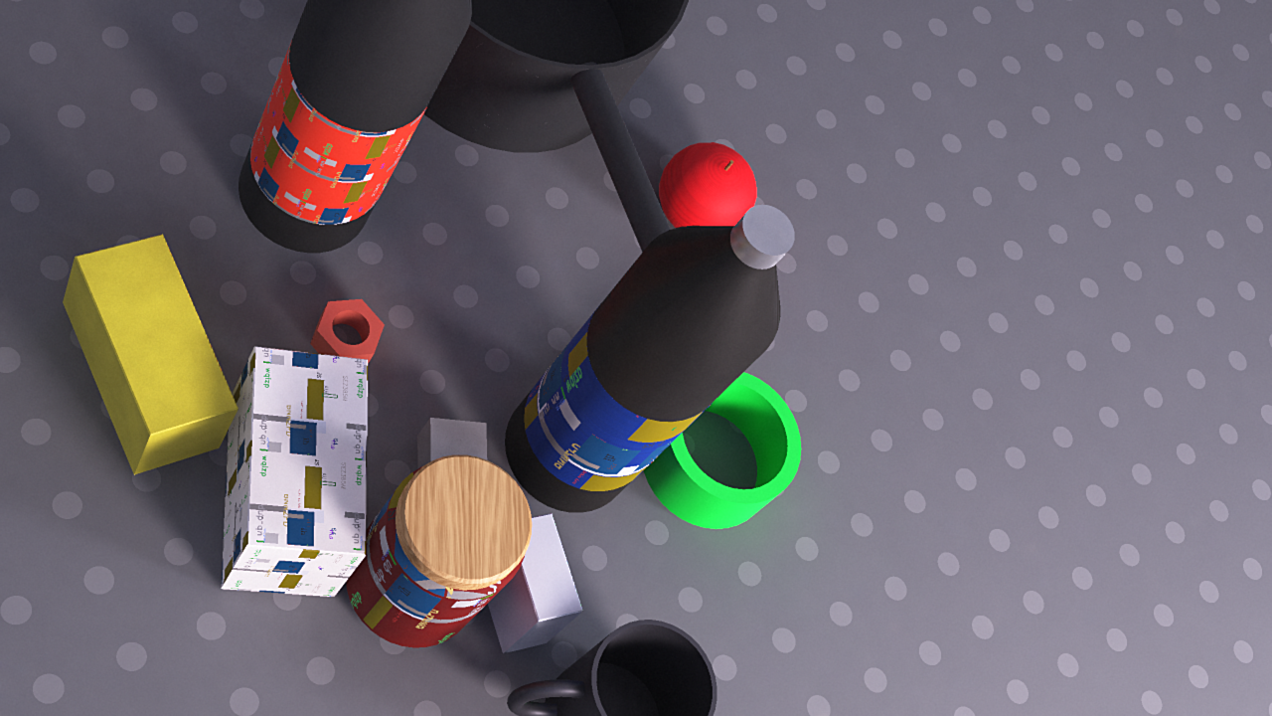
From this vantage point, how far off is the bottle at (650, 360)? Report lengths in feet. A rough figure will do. 3 ft.
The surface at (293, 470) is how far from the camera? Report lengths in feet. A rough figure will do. 4 ft.
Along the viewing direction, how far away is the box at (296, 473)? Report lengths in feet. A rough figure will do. 4 ft.
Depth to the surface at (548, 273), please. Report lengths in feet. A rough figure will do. 4 ft.
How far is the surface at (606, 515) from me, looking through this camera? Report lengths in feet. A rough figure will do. 4 ft.
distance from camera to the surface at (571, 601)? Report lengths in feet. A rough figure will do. 4 ft.
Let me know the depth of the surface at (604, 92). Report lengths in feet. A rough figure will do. 4 ft.
